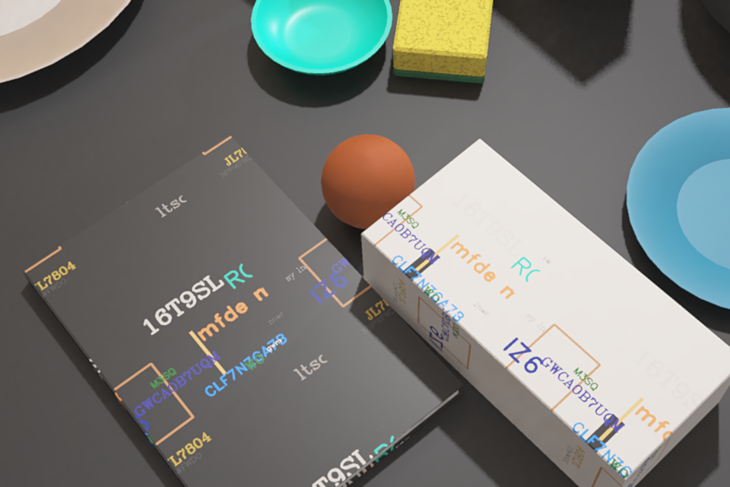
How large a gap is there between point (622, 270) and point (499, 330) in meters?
0.077

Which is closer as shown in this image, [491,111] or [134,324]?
[134,324]

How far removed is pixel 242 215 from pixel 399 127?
0.402 feet

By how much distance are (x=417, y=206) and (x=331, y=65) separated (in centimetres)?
16.4

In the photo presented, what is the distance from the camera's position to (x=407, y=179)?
26.33 inches

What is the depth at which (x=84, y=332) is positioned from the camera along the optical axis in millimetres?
656

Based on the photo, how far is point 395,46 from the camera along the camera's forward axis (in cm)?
73.7

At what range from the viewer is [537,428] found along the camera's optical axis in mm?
609

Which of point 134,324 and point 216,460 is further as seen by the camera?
point 134,324

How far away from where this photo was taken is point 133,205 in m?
0.698

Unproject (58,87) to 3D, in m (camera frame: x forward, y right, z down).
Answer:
(0.764, -0.206, -0.105)

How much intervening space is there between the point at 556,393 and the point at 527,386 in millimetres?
15

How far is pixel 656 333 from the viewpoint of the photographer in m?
0.597

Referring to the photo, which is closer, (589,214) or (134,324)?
(134,324)

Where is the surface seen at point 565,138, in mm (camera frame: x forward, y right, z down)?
(731, 129, -68)

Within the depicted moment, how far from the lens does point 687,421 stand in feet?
1.911

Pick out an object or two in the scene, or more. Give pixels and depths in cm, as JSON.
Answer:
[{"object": "ball", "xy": [366, 179], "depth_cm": 65.7}, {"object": "box", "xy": [545, 319], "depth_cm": 60.3}]

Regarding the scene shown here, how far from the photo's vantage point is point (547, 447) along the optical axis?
61.5 centimetres
